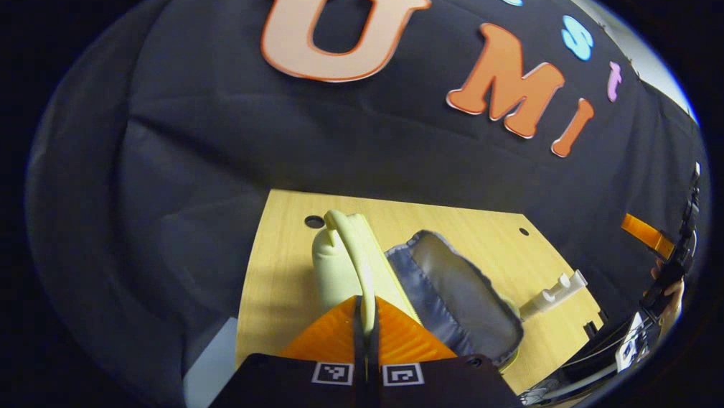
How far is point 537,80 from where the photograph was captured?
40.9 centimetres

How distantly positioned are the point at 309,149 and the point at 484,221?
72.2 cm

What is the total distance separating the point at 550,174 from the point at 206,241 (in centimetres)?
124.8

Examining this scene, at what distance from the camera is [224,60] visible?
36.1 centimetres

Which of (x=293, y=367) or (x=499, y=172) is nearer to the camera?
(x=293, y=367)

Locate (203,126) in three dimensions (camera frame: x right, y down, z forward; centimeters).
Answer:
(-41.3, -22.9, 46.2)

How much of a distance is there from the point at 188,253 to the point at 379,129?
75.7cm

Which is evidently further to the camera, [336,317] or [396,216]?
[396,216]

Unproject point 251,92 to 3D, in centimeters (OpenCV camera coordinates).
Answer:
(-26.4, -30.2, 44.2)

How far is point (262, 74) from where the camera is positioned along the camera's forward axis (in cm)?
41.7

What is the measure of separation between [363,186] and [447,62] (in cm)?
47.8

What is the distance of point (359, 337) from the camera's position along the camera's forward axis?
0.091 meters

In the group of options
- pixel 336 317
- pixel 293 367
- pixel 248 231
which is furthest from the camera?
pixel 248 231

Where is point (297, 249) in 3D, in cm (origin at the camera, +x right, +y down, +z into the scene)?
(-15.2, 12.1, 51.5)

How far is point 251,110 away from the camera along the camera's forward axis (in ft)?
1.576

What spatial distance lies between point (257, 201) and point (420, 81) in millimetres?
622

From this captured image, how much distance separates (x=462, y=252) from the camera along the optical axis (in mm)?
637

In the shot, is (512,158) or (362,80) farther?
(512,158)

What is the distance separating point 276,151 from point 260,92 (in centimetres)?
19.6

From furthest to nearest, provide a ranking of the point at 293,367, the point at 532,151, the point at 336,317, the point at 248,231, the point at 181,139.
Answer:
the point at 248,231 > the point at 532,151 > the point at 181,139 > the point at 336,317 > the point at 293,367

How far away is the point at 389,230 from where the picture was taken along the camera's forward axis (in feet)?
2.161

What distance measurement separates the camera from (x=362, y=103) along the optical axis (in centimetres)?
51.4

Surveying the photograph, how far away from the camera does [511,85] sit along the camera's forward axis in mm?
438
